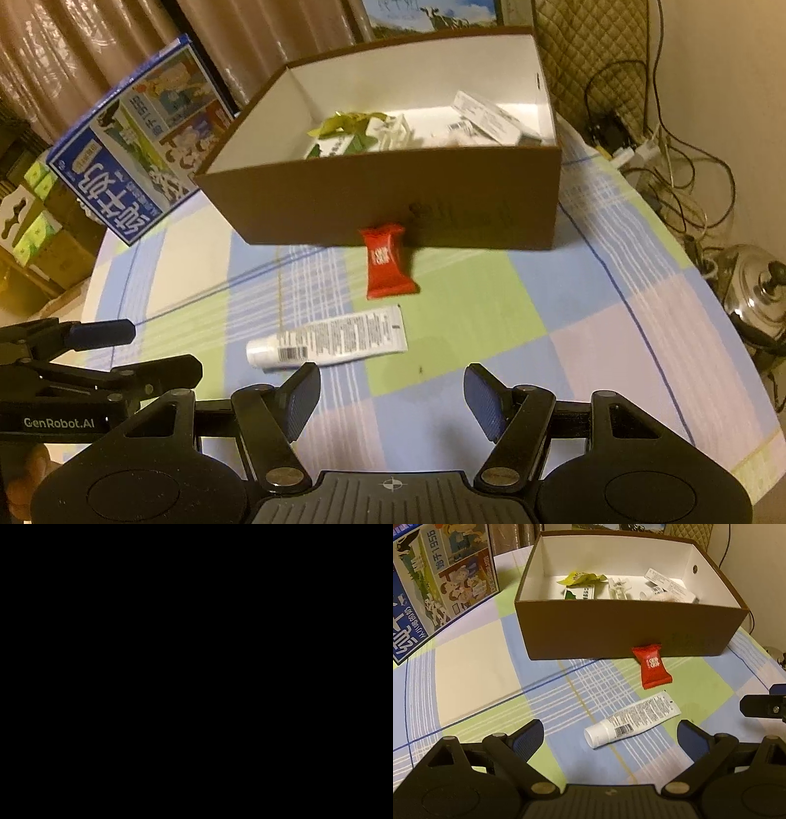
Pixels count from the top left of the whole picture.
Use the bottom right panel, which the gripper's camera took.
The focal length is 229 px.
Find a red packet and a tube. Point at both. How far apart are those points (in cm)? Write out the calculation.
Red packet: at (651, 665), depth ~ 33.9 cm
Tube: at (631, 718), depth ~ 29.6 cm
Offset in the image plane ~ 7.7 cm
Depth offset = 33.9 - 29.6 = 4.3 cm
Total distance = sqrt(offset in the image plane**2 + depth offset**2) = sqrt(7.7**2 + 4.3**2) = 8.8 cm
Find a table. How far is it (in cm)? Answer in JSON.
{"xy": [472, 668], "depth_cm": 32.8}
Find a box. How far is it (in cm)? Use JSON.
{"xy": [628, 629], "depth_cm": 31.4}
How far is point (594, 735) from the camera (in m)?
0.263
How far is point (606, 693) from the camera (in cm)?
33.3
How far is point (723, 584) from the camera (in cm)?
36.3
